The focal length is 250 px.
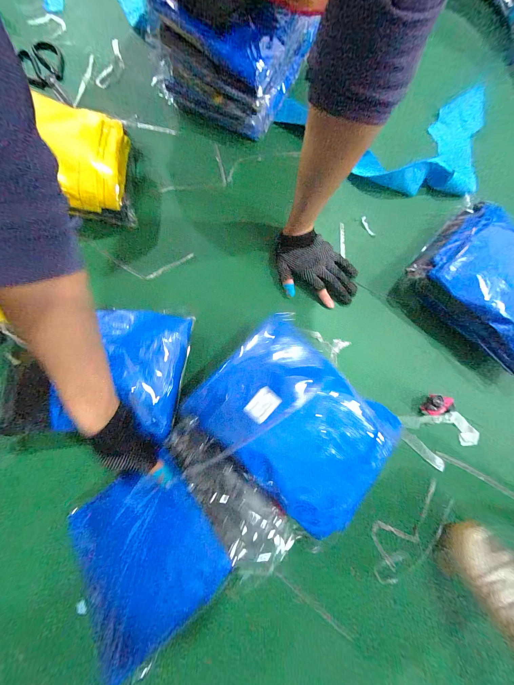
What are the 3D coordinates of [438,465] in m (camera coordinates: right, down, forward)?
(0.301, 0.204, 0.411)

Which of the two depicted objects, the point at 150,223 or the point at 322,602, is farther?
the point at 150,223

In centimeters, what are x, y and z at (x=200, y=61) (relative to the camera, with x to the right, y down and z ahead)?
(-10.2, -50.4, 44.4)

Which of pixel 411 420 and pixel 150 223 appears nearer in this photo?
pixel 411 420

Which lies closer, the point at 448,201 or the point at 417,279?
the point at 417,279

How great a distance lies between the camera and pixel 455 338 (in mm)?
418

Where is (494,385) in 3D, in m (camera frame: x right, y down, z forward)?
(0.406, 0.073, 0.423)

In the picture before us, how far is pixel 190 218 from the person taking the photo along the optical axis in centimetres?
49.7

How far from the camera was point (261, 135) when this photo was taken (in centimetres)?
49.0

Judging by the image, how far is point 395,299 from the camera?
44.4 cm

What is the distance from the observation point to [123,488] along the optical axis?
0.34 meters

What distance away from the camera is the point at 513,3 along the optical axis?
1.619ft

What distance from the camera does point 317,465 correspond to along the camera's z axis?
13.34 inches

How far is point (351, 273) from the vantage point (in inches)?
18.10

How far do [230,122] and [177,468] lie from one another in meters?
0.62

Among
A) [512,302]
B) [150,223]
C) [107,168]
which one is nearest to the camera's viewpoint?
[512,302]

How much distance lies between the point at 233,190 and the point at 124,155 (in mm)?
206

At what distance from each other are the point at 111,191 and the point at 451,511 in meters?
0.78

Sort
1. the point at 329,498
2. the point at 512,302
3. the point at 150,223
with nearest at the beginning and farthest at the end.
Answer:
the point at 329,498, the point at 512,302, the point at 150,223

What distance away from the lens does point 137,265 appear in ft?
1.58

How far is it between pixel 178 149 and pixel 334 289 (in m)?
0.44

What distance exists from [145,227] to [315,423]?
0.47 m

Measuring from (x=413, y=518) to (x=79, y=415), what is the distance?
19.87 inches
